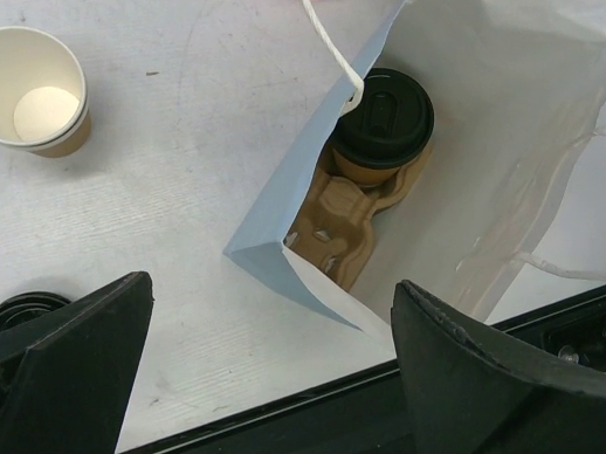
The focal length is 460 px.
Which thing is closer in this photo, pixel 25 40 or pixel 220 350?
pixel 25 40

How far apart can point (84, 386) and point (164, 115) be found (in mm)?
389

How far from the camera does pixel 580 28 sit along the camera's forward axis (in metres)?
0.27

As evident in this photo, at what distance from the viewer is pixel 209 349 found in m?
0.45

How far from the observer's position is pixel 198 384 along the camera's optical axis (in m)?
0.44

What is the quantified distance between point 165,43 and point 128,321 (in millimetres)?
399

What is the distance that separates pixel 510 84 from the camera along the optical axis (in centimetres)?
33.0

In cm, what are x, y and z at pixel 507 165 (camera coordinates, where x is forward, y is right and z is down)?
(30.9, 13.5, -4.1)

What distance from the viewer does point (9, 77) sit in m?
0.36

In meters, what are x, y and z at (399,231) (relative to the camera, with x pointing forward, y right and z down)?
(0.440, 0.091, 0.004)

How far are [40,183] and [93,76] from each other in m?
0.11

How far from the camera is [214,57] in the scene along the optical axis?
18.38 inches

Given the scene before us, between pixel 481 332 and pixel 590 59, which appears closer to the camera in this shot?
pixel 481 332

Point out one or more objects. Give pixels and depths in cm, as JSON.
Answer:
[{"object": "brown pulp carrier", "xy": [344, 214], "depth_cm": 43.6}, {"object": "takeout coffee", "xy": [384, 121], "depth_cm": 37.1}, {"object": "lidless paper cup", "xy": [21, 90], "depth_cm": 38.8}, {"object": "open blue-and-white paper bag", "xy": [498, 123], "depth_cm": 34.6}]

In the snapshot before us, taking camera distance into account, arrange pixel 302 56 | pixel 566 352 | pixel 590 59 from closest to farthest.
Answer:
pixel 590 59, pixel 302 56, pixel 566 352

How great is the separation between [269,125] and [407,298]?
14.73 inches

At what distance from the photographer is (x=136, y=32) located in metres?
0.45

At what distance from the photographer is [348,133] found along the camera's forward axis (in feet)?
1.21
